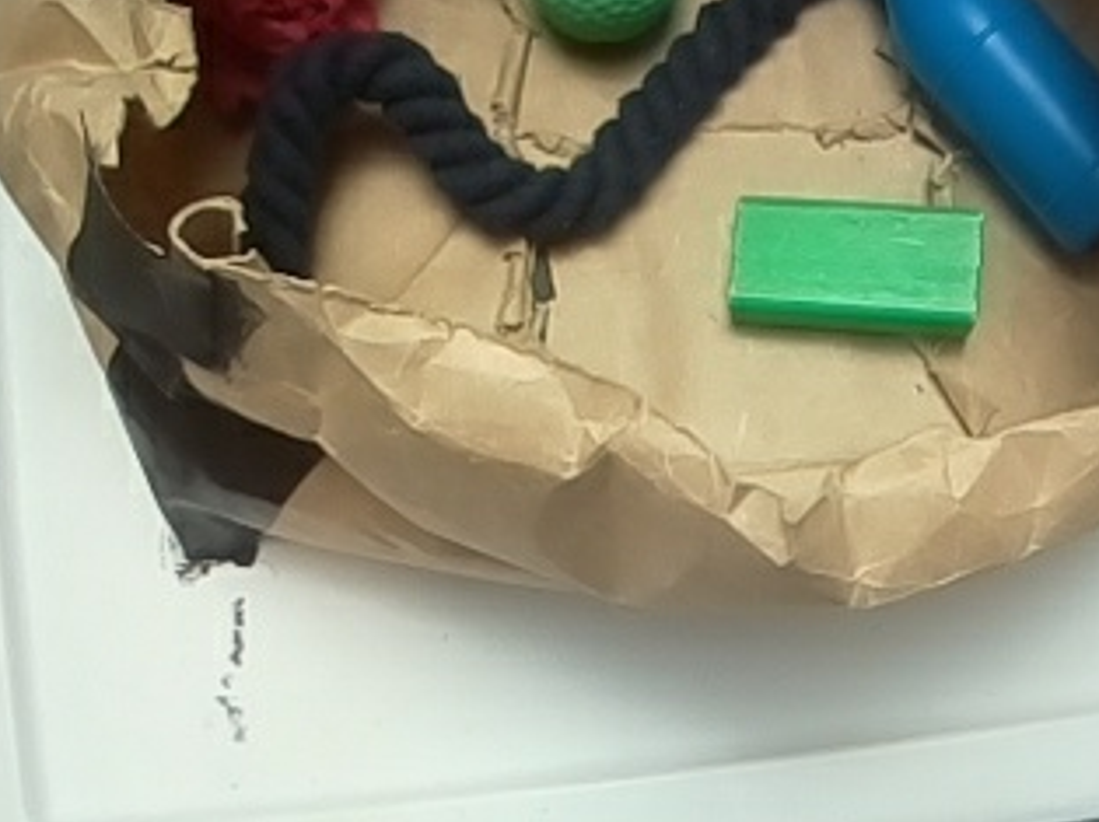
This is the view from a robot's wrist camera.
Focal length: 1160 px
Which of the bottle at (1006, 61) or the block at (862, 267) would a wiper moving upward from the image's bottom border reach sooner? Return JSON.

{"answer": "the block"}

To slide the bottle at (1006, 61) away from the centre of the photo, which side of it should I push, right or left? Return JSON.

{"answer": "left"}

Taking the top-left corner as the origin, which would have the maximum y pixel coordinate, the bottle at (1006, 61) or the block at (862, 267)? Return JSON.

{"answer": "the block"}

